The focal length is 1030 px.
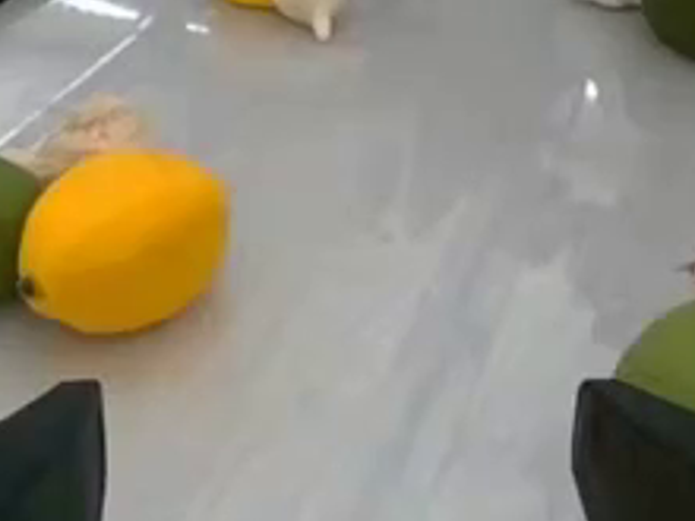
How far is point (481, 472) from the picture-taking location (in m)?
0.269

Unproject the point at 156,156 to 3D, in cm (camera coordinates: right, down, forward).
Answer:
(-5.9, -3.2, 30.8)

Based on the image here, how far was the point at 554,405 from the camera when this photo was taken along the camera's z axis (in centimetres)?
29.0

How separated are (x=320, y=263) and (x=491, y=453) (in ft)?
0.310

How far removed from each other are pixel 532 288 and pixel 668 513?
0.810ft

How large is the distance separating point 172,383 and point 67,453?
0.207m

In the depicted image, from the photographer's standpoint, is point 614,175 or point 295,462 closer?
point 295,462

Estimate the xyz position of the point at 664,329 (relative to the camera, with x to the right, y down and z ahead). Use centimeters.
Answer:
(7.8, 1.7, 26.4)

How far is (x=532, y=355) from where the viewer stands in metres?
0.308

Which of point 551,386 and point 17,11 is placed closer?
point 551,386

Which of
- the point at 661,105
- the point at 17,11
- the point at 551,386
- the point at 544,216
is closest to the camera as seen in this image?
the point at 551,386

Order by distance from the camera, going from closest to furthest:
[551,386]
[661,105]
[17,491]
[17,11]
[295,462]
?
[17,491] < [295,462] < [551,386] < [661,105] < [17,11]

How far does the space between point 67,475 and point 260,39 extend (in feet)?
1.362

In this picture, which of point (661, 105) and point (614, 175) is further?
point (661, 105)

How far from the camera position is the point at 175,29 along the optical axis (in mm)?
492

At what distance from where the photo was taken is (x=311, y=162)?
15.54 inches

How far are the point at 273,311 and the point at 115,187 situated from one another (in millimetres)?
63

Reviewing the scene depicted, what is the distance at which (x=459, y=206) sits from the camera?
1.223 ft

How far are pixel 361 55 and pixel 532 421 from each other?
0.238 metres

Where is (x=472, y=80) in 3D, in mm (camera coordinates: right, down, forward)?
(53, -78, 455)

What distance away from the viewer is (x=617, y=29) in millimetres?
503

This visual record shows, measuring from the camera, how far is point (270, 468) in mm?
266

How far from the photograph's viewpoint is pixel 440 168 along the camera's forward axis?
15.48 inches
